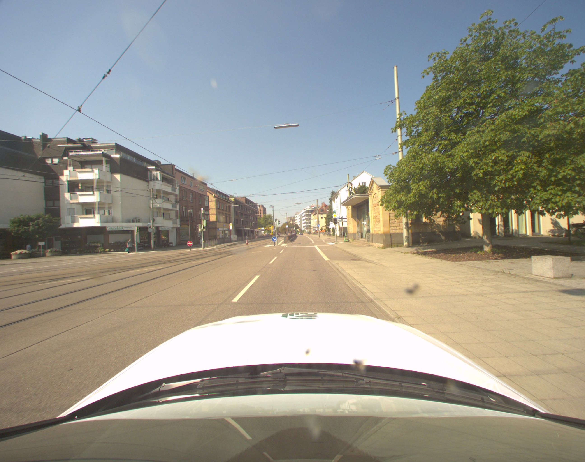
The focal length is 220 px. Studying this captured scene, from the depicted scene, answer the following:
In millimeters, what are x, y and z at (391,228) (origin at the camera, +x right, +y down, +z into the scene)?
(6820, -107, 15683)

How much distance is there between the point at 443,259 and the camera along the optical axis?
9.56 metres

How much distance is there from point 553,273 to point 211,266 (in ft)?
40.0

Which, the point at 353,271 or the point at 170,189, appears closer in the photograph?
the point at 353,271

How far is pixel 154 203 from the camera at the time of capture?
109 ft

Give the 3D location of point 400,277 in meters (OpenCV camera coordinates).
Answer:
(3.20, 1.45, 6.72)

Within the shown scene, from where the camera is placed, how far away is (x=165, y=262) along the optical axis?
14581 millimetres

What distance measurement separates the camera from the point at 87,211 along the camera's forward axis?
29.0 meters

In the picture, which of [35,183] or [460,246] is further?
[35,183]

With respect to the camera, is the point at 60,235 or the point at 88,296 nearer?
the point at 88,296

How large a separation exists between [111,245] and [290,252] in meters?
25.9

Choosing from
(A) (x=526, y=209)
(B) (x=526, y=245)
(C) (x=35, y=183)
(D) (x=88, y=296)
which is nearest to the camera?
(D) (x=88, y=296)

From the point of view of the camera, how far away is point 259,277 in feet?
24.7

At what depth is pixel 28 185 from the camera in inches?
1055

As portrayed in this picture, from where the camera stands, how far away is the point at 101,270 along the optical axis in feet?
38.8

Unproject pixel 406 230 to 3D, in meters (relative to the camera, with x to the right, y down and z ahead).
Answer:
(7.36, 0.03, 14.69)

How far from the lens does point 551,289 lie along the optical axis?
4.68m

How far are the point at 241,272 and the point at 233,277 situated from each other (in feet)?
3.18

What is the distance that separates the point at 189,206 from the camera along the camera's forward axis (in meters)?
45.7

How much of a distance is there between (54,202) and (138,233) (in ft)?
33.8

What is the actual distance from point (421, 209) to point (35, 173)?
42672mm

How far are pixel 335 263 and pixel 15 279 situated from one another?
14448 mm

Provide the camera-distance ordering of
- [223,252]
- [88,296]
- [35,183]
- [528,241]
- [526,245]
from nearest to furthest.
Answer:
[88,296], [526,245], [528,241], [223,252], [35,183]
